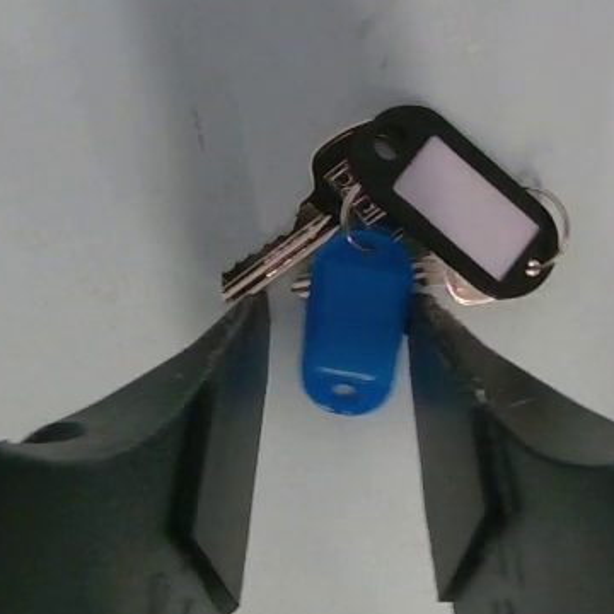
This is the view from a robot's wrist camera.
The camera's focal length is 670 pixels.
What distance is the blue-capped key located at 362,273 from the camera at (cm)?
13.6 cm
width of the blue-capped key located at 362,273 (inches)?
0.8 in
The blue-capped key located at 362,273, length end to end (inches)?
1.6 in
